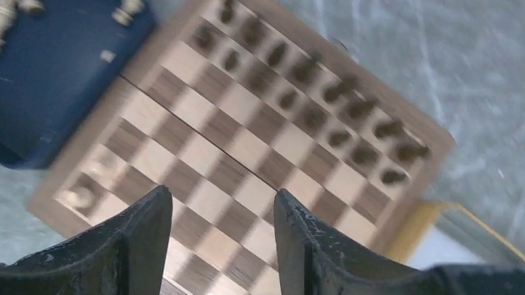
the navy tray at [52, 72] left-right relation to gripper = Left
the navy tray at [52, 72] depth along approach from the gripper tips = 7.5 in
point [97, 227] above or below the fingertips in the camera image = Below
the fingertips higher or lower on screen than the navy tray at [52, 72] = Lower
